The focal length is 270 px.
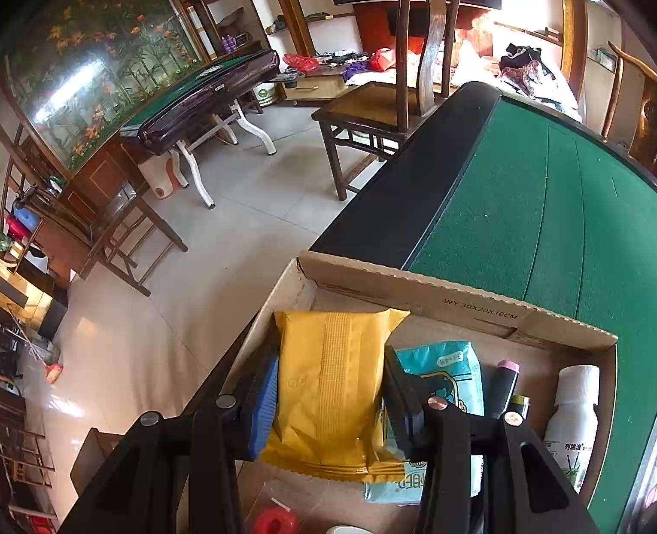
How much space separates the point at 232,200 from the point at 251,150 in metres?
0.578

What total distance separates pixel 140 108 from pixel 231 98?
5.096 feet

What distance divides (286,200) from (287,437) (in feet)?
4.671

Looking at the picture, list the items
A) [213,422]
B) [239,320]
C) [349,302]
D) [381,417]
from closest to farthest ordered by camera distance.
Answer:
[213,422] < [381,417] < [349,302] < [239,320]

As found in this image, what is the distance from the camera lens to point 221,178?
5.715 feet

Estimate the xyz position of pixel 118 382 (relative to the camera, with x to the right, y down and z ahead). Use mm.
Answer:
(-1222, 643, 1052)

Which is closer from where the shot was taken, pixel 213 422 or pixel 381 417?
pixel 213 422

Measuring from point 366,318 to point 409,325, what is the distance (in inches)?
2.00

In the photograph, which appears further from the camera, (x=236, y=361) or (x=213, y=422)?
(x=236, y=361)

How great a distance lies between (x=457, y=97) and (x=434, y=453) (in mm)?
428

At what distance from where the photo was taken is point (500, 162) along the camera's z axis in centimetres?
21.5

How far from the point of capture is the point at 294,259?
0.453 feet

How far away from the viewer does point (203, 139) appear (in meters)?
1.326

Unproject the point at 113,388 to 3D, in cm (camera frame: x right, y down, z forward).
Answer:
(-127.0, 68.7, 103.7)

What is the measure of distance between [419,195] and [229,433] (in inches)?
8.26

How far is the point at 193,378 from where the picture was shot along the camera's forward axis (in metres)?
0.988

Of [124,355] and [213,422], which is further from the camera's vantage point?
[124,355]

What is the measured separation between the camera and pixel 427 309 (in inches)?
5.38

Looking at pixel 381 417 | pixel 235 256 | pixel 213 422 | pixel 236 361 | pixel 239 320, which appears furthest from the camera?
pixel 235 256

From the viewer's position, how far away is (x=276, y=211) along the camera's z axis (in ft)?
4.569

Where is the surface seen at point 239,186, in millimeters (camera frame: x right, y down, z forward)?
(-585, -539, 1620)

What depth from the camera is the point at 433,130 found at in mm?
260

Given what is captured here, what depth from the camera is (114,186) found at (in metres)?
1.758
